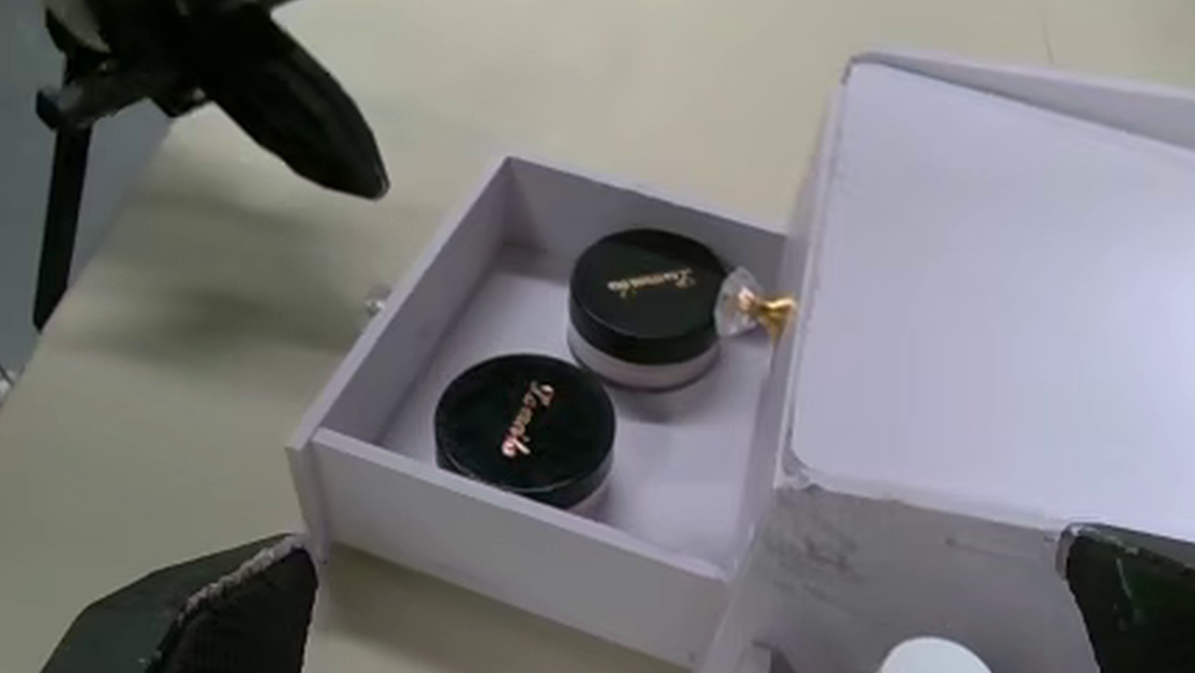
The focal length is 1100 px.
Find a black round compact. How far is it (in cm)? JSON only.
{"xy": [526, 425], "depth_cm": 32.3}
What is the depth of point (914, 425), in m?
0.229
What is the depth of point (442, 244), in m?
0.349
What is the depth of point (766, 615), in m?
0.253
